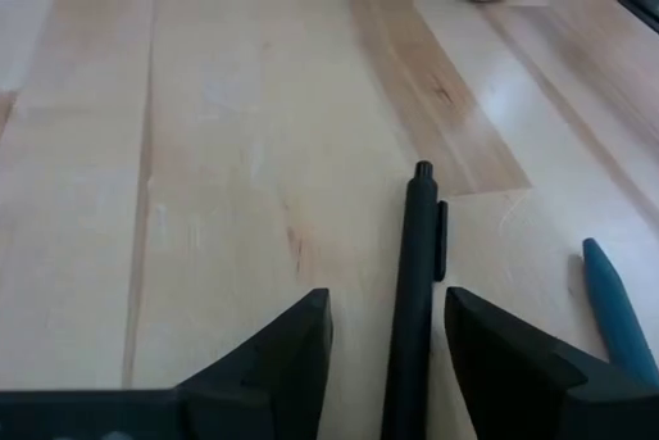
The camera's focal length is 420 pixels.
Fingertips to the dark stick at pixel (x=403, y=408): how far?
About 26 mm

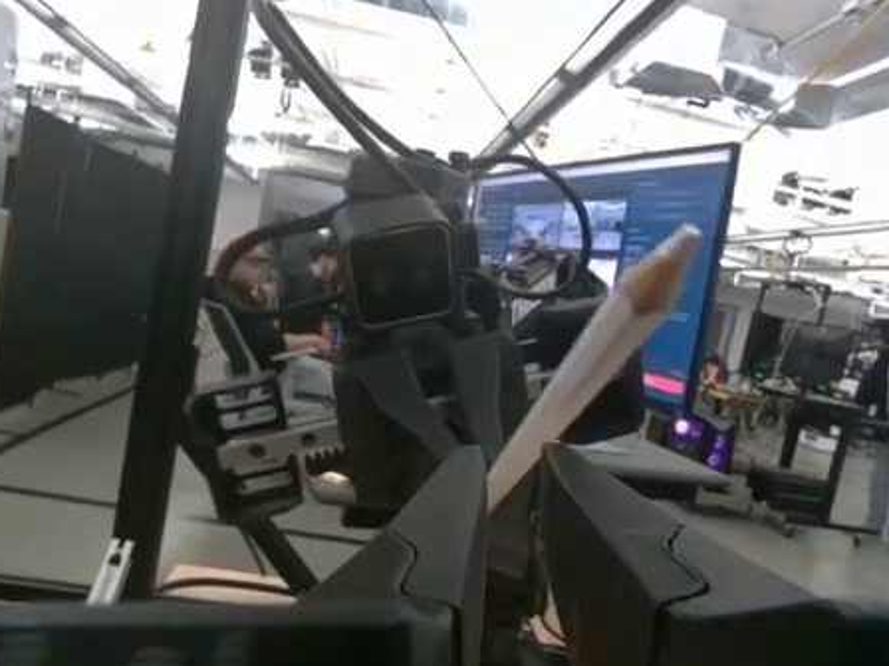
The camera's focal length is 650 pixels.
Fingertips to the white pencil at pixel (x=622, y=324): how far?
About 36 mm

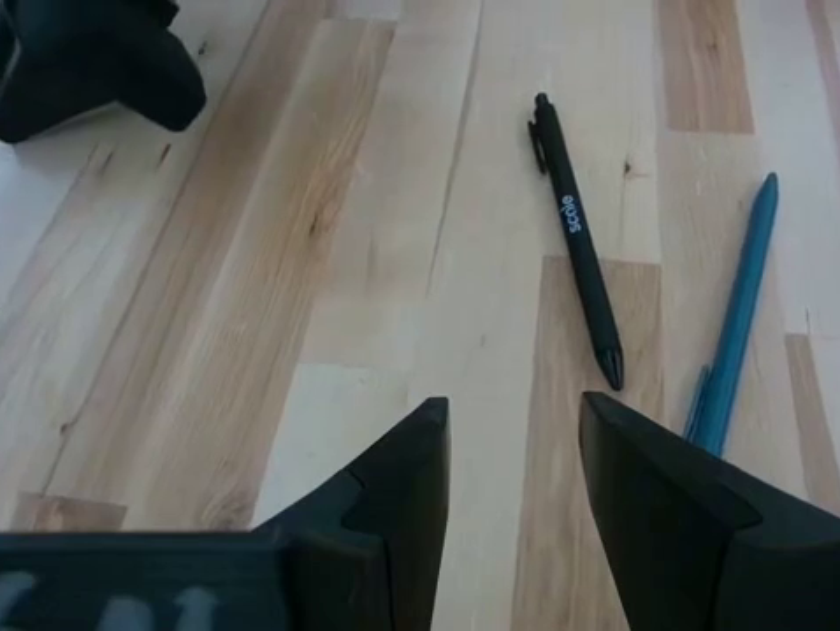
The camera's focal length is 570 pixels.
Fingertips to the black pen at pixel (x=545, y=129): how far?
About 182 mm

